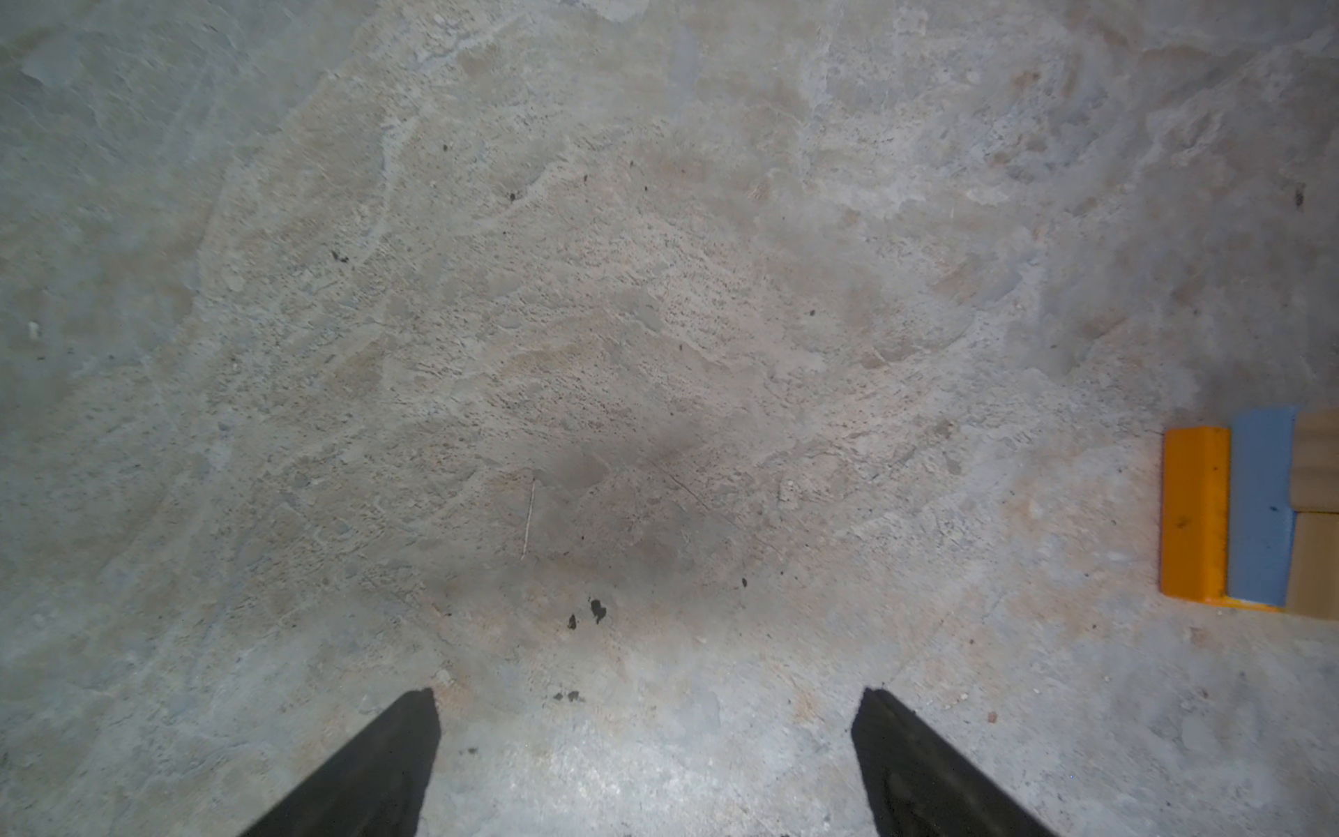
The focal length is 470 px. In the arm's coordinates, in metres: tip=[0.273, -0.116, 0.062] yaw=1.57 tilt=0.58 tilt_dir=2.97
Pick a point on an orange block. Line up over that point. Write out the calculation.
Orange block: at (1197, 448)
Going straight down, the gripper lands at: (622, 634)
Error right in the picture ≈ 0.205 m
Error up in the picture ≈ 0.057 m
Picture right, in the arm's axes = (cos(yaw), sin(yaw)) = (cos(1.57), sin(1.57)) = (0.001, 1.000)
Picture up, in the arm's axes = (-sin(yaw), cos(yaw)) = (-1.000, 0.001)
Move = error right · picture right + error up · picture up = 0.205 · (0.001, 1.000) + 0.057 · (-1.000, 0.001) = (-0.057, 0.205) m
Goal = tip + move = (0.273, -0.116) + (-0.057, 0.205) = (0.216, 0.089) m
Distance to move = √((-0.057)² + 0.205²) = 0.213 m
Lined up before the move (within 0.02 m)? 0.213 ≥ 0.02, so no
